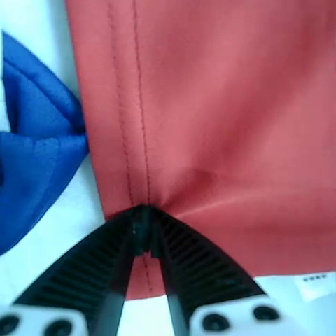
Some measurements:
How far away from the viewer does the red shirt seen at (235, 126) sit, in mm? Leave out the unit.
109
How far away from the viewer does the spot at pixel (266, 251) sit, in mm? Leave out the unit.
135
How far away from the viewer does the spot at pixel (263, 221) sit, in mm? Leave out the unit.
127
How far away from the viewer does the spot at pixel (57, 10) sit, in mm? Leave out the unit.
91
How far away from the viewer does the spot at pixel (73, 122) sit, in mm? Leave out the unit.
100
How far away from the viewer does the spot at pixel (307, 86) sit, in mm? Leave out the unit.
105
